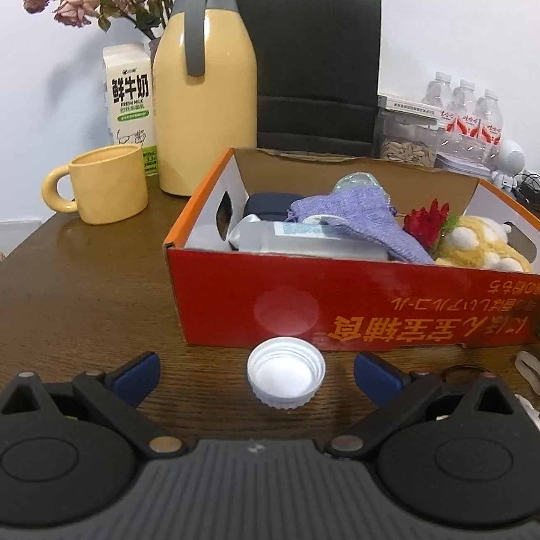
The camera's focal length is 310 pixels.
The cap at (286, 378) wider than 76 mm?
a) Yes b) No
b) No
Which 3D move takes the red box at (342, 308) to the cap at (286, 378), stated as camera left/right, up/down and forward/back distances?
a) 30 mm left; 35 mm down; 7 mm back b) 30 mm right; 35 mm up; 7 mm back c) 30 mm left; 35 mm up; 7 mm back d) 30 mm right; 35 mm down; 7 mm back
a) 30 mm left; 35 mm down; 7 mm back
